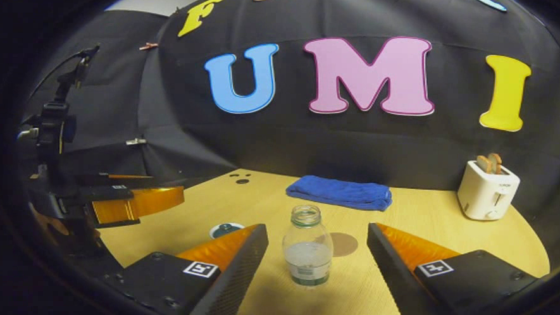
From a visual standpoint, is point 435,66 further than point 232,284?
Yes

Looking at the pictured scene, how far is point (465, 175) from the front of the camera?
0.450 meters

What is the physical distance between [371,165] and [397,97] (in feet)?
0.934

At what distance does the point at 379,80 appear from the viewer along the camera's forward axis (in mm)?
516

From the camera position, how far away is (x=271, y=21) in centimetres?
58.6

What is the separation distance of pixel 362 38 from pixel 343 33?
0.217 ft

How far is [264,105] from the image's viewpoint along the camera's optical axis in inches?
27.90

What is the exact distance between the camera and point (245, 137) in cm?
85.4

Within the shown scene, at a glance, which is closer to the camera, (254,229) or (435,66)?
(254,229)

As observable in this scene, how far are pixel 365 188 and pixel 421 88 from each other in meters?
0.427

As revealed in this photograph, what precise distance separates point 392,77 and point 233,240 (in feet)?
2.031

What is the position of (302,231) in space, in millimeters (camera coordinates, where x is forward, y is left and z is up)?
(221, -24, -98)

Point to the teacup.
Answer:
[226,229]

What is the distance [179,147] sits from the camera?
3.170ft

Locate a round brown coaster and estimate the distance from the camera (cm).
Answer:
(344, 244), 41.5 cm

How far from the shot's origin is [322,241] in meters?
0.225

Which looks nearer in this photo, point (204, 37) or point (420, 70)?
point (420, 70)

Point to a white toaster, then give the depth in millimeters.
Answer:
(488,190), 297 millimeters

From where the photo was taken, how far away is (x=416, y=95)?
1.568ft

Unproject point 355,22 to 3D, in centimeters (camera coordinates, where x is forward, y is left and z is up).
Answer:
(47.2, -21.3, 49.1)
